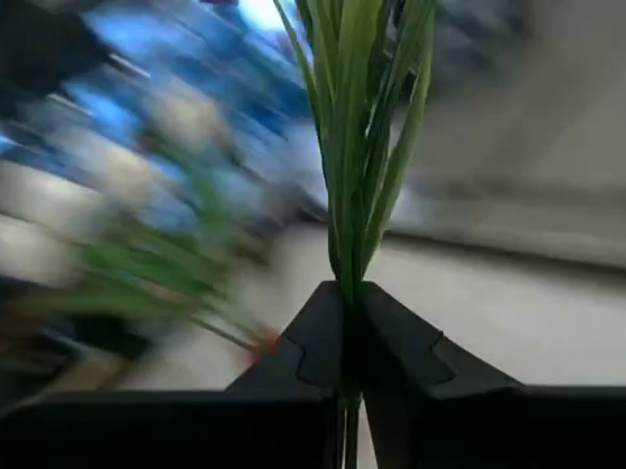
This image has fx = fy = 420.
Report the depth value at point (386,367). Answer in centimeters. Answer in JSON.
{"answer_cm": 7.5}
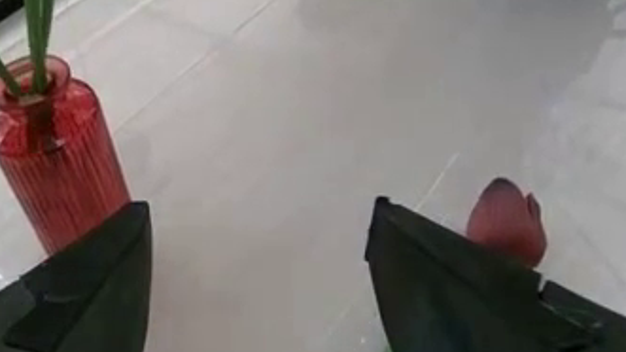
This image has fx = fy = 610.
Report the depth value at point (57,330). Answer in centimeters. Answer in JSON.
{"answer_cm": 6.1}
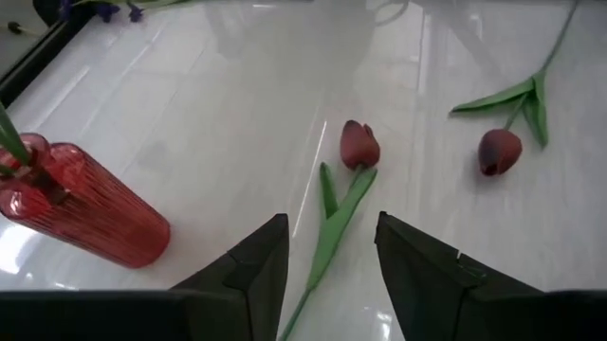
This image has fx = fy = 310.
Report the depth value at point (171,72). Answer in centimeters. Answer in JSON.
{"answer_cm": 39.5}
